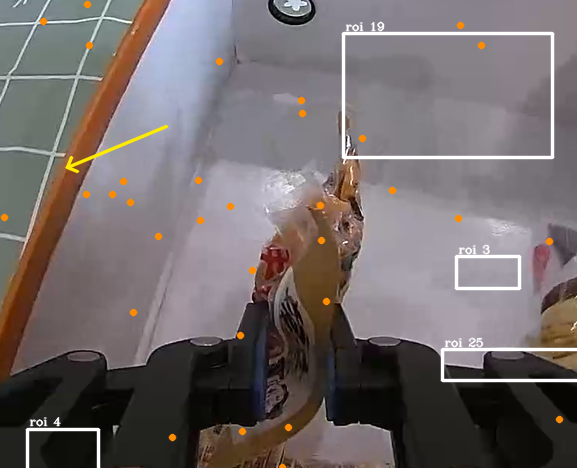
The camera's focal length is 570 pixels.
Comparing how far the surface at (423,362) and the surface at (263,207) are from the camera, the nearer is the surface at (423,362).
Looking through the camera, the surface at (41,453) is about 6.6 centimeters away.
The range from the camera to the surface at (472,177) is 27.3 centimeters.
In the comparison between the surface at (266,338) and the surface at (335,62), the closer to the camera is the surface at (266,338).
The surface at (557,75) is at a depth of 25.8 centimeters.
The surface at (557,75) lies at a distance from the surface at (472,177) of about 7.0 centimeters.
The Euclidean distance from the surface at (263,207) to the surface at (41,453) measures 20.3 centimeters.
